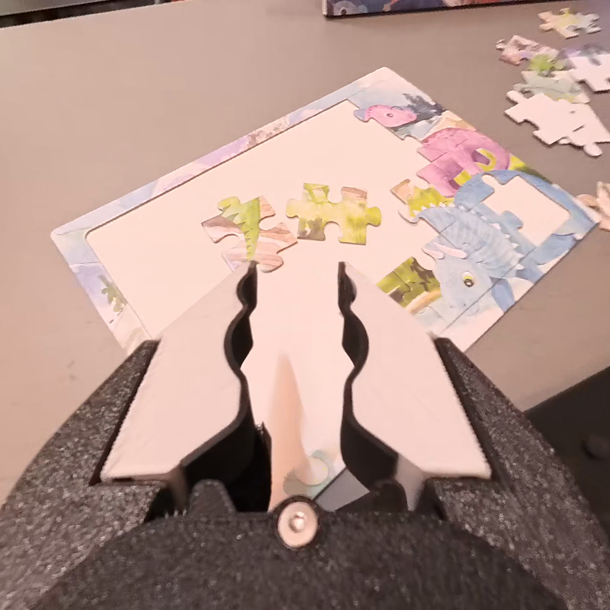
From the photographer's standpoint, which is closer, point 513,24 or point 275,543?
point 275,543

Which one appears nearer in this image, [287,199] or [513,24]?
[287,199]

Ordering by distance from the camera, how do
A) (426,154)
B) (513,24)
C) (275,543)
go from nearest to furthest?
(275,543), (426,154), (513,24)

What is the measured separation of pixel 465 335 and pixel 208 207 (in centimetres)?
18.0

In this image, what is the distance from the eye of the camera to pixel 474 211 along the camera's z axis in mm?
240

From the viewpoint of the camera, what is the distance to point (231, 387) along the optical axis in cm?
7.9

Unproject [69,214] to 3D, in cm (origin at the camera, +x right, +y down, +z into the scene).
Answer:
(-15.2, -5.8, 22.2)

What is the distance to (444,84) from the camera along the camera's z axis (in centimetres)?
30.2

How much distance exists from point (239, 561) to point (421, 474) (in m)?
0.034

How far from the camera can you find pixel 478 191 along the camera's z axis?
248 mm

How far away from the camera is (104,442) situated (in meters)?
0.067

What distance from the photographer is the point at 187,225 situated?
0.224 metres

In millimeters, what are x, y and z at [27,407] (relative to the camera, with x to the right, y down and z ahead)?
(-137, 51, 171)

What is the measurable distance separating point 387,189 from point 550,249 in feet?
0.375

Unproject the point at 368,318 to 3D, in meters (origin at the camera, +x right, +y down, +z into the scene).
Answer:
(0.019, 0.004, 0.102)

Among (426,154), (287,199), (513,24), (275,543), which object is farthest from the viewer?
(513,24)

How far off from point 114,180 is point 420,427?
9.90 inches

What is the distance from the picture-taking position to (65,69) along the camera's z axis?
28.4 centimetres

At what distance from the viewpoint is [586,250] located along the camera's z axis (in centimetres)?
23.2

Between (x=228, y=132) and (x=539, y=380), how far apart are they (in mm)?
264

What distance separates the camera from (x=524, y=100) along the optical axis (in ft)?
0.967

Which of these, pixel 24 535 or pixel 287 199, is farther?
pixel 287 199

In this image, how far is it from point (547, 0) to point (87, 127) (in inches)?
19.20
